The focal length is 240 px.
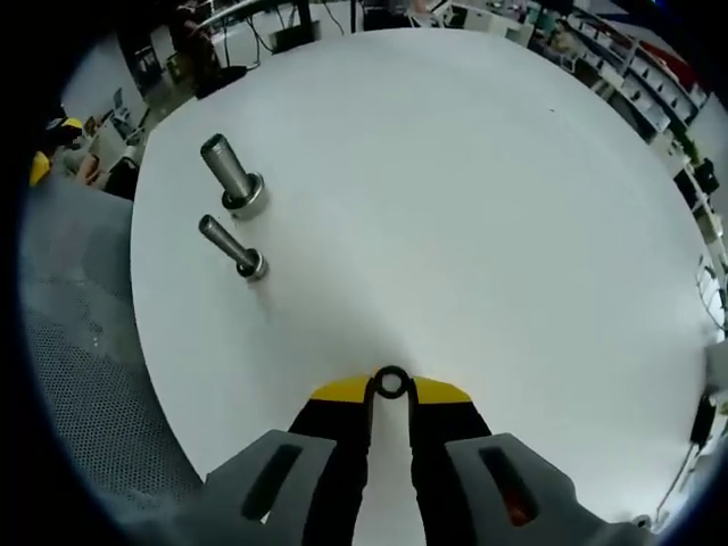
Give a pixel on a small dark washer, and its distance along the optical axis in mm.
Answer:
(390,383), 125 mm

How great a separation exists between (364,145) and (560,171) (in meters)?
0.212

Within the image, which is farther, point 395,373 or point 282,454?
point 395,373

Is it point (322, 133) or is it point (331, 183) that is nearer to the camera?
point (331, 183)

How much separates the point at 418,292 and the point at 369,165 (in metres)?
0.110

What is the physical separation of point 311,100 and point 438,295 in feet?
0.861

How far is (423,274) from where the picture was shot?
0.148m

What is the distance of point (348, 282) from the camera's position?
14.6 centimetres

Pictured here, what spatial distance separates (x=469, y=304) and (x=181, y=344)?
207mm

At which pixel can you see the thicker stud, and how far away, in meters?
[232, 174], 0.127 meters

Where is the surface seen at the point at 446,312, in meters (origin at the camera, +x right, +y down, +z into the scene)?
(0.040, 0.024, 0.140)

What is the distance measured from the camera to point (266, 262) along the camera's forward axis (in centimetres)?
14.6

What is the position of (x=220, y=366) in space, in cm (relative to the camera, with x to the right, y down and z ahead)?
(-10.6, 6.3, 12.5)

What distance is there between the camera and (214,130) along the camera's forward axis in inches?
8.54

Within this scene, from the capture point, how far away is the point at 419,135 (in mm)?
196

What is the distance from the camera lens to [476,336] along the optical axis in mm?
135

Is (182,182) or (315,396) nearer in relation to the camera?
(315,396)

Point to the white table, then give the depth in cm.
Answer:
[478, 204], 16.9 cm

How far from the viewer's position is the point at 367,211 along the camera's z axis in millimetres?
165

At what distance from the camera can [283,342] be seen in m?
0.132
